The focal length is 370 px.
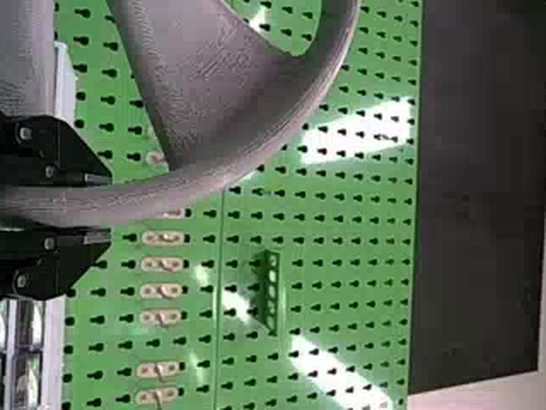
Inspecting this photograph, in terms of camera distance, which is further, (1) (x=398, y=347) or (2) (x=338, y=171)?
(1) (x=398, y=347)

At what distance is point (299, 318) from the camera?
795 mm

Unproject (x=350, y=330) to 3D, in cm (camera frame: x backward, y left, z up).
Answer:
(-84.4, -17.6, -28.7)

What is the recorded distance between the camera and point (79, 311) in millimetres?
626

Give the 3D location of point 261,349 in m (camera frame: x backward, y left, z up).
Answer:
(-0.760, 0.024, -0.299)

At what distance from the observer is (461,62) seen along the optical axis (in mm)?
1057

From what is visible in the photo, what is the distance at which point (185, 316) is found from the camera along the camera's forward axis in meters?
0.703

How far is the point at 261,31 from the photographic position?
0.767m

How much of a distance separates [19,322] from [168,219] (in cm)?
29.0

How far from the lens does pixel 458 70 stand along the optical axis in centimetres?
105.4

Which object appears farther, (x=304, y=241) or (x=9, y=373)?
(x=304, y=241)

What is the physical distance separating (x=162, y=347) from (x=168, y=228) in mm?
225

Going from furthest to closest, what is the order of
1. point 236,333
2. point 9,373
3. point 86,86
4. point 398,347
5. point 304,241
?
point 398,347, point 304,241, point 236,333, point 86,86, point 9,373

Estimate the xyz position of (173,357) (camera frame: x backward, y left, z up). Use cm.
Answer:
(-68.7, 19.0, -29.0)

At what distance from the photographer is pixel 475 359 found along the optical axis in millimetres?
1081

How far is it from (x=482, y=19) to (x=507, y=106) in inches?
10.51

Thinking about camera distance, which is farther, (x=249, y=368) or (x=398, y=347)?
(x=398, y=347)

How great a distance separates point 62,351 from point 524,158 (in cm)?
133.7

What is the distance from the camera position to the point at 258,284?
0.758 m

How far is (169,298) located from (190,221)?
0.150 metres

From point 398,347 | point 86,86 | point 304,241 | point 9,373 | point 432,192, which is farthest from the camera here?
point 432,192

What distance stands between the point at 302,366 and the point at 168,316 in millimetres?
319

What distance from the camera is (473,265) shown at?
1.090m
